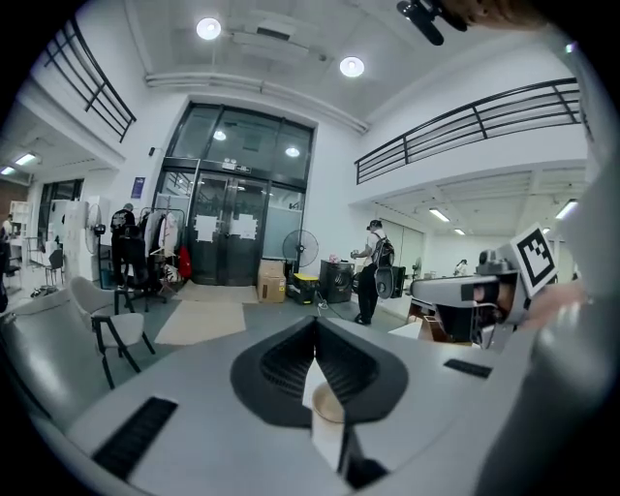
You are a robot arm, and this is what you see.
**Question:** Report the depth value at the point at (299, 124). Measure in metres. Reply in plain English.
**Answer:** 3.49 m.

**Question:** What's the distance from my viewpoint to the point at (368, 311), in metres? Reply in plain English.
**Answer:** 2.19 m.

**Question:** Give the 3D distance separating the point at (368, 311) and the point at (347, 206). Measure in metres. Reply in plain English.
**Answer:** Somewhere around 2.70 m.

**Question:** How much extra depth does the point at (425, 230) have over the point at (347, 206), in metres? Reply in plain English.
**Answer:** Around 1.59 m, I think.

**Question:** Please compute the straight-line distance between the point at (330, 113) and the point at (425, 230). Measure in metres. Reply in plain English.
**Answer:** That's roughly 5.76 m.

